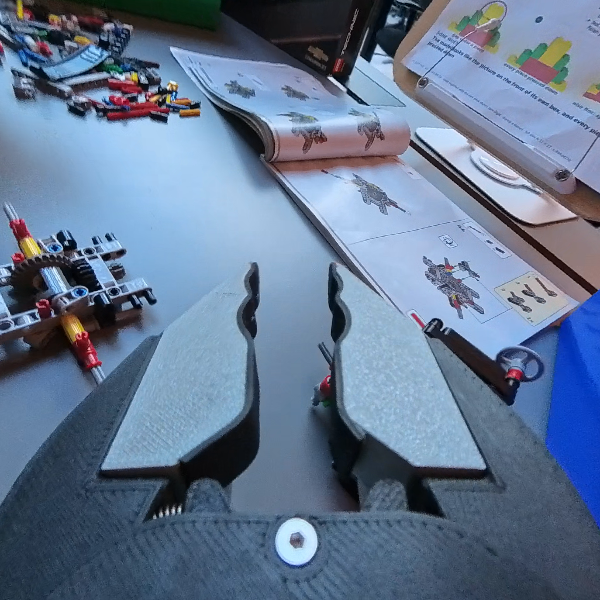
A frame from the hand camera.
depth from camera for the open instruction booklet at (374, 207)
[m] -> 0.342m from the camera.
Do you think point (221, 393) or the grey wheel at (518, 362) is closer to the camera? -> Point (221, 393), it seems.
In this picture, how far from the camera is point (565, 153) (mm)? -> Point (565, 153) sits about 359mm away.
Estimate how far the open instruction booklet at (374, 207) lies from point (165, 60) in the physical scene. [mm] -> It comes to 331mm.
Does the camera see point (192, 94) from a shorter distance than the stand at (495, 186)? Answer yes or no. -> Yes.
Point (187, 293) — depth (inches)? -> That's 8.7in.
